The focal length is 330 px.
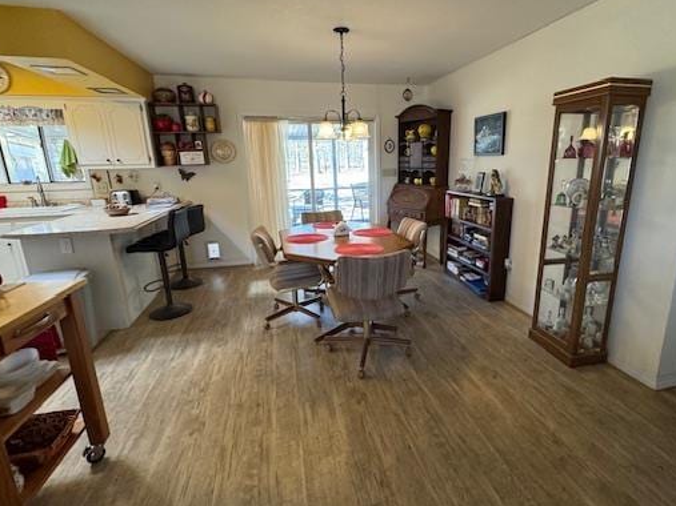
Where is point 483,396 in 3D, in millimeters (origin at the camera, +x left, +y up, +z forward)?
(-922, -898, 2067)

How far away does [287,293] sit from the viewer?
3924 millimetres

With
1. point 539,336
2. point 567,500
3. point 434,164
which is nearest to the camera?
point 567,500

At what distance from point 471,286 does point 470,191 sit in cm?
108

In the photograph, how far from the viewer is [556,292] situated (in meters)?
2.53

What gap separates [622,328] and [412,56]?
10.1 ft

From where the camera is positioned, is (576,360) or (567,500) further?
(576,360)

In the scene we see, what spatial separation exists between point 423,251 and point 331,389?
7.90 feet

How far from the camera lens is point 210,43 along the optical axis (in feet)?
9.99

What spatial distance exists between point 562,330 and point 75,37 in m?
4.30

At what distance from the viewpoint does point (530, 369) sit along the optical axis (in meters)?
2.28

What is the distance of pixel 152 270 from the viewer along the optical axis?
13.2ft

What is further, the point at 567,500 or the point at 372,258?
the point at 372,258

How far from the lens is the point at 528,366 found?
7.58ft

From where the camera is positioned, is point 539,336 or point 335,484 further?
point 539,336

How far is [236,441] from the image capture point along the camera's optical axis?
6.16 ft

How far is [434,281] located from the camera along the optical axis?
157 inches

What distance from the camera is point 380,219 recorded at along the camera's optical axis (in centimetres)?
522

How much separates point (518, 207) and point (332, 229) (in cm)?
184

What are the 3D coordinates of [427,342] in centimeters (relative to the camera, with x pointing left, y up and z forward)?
(-74, -73, 271)

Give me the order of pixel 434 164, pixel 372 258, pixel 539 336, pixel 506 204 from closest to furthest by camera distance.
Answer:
pixel 372 258 → pixel 539 336 → pixel 506 204 → pixel 434 164

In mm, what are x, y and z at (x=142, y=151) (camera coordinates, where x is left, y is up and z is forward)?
(2326, 1234, 4163)

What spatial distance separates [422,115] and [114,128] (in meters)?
3.74
